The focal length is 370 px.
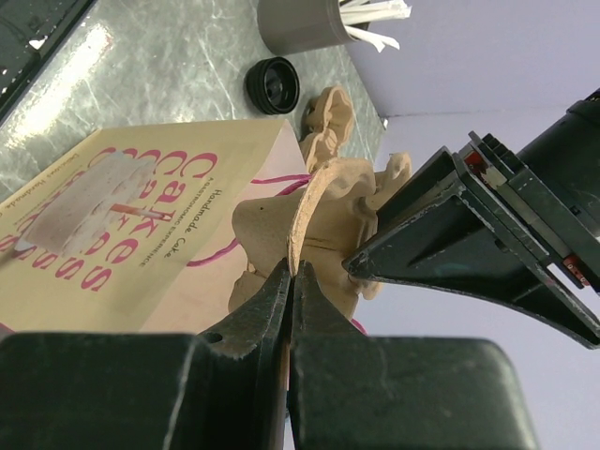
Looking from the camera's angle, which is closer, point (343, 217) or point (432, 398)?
point (432, 398)

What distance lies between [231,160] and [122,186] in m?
0.105

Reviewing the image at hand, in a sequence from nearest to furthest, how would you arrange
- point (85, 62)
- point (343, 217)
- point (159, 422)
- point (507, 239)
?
1. point (159, 422)
2. point (507, 239)
3. point (343, 217)
4. point (85, 62)

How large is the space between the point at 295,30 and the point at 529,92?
22.82 inches

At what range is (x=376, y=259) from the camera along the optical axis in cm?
19.7

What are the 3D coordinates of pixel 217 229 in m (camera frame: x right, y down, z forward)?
(-0.055, 0.004, 0.226)

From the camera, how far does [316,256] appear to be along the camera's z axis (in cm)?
21.1

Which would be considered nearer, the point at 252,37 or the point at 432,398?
the point at 432,398

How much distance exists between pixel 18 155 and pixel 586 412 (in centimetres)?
85.8

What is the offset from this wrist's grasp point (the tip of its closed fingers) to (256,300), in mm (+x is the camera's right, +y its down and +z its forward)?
(-8, 2, -50)

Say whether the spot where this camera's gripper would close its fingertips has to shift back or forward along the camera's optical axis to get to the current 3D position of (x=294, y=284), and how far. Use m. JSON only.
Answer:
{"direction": "back", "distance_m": 0.035}

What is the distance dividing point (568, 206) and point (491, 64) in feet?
2.544

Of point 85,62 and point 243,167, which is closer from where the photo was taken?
point 243,167

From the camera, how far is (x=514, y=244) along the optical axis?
161 mm

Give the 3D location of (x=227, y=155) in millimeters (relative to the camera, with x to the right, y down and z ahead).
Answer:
(-61, -52, 280)

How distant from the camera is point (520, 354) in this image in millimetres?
665

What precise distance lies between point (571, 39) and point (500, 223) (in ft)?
2.494

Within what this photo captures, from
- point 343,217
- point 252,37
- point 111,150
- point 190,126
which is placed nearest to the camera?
point 343,217

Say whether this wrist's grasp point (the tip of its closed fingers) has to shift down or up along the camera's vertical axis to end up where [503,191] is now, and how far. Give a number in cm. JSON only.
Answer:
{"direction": "up", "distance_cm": 3.2}

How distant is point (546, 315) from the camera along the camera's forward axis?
6.56 inches

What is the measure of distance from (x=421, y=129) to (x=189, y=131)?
82.1 centimetres

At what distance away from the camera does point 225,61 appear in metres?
0.566

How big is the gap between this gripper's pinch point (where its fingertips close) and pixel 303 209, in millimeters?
26

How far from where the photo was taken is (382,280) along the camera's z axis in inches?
7.86

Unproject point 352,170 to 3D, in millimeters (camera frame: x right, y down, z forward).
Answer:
(22, -25, 176)

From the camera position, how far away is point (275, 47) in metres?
0.632

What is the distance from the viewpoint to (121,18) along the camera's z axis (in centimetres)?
43.3
